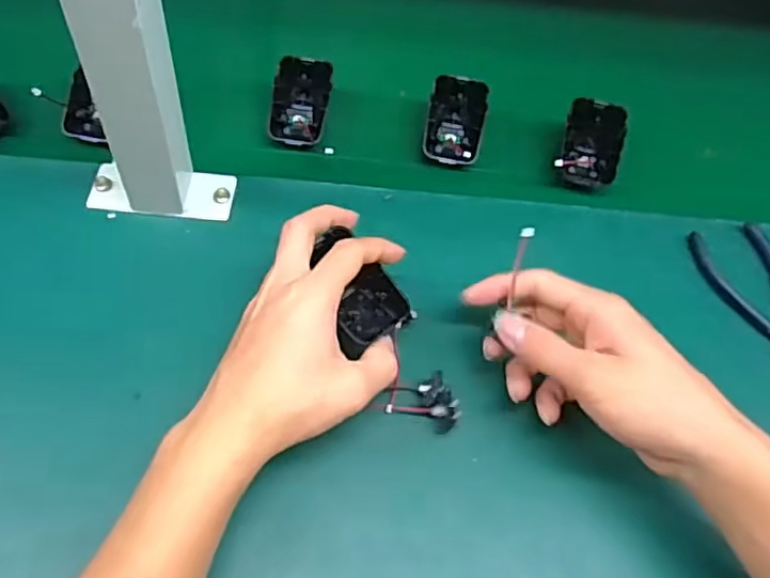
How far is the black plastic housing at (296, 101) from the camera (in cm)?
51.2
